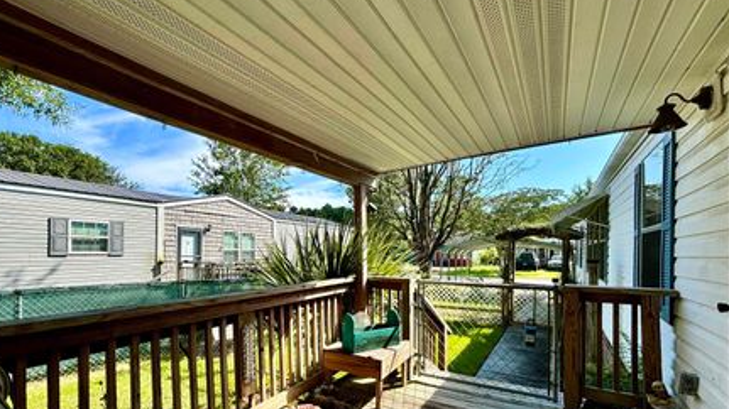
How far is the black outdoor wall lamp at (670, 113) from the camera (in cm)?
217.8
